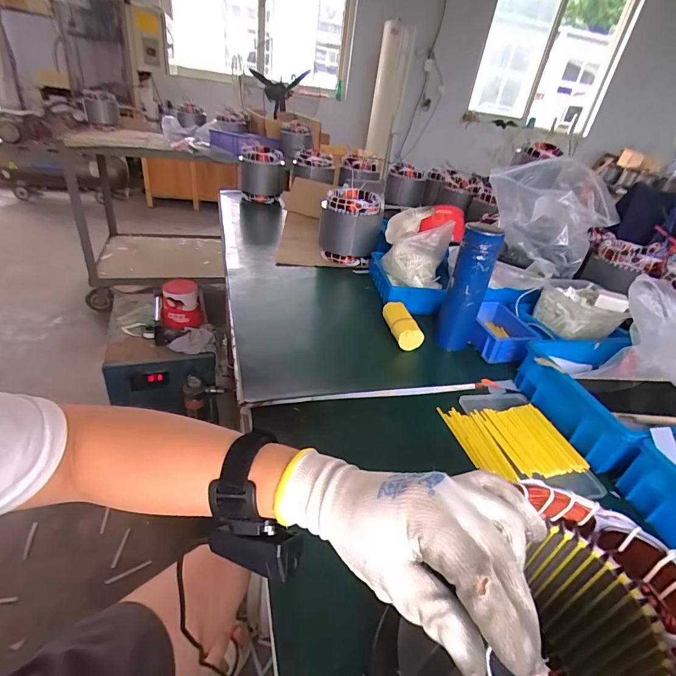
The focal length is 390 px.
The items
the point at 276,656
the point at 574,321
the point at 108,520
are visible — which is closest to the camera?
the point at 276,656

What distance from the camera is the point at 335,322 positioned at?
0.76 metres

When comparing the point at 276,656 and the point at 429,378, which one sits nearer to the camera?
the point at 276,656

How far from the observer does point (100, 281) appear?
6.619ft

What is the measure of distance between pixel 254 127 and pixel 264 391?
1.78 metres

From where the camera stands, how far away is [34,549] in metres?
1.07

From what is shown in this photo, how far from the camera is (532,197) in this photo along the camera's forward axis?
2.776 feet

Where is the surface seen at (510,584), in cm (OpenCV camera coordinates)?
(8.8, 12.5, 19.7)

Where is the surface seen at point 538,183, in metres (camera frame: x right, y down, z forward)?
(0.431, -0.331, 0.831)

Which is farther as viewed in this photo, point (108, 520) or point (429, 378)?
point (108, 520)

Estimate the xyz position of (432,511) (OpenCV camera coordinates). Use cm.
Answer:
(4.9, 8.9, 20.0)

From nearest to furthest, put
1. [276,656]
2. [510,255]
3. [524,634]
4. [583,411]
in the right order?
[524,634], [276,656], [583,411], [510,255]

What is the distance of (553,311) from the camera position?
2.361ft

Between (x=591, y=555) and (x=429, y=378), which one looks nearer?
(x=591, y=555)

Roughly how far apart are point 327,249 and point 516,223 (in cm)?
47.7

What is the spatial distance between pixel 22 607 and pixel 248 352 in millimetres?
966

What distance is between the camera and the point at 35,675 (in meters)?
0.42

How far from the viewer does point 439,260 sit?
0.86m

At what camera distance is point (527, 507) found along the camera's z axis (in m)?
0.23

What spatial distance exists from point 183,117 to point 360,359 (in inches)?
77.79

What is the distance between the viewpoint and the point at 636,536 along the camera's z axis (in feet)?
0.81

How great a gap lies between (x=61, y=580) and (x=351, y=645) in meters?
1.08

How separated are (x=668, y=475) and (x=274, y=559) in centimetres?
45.2
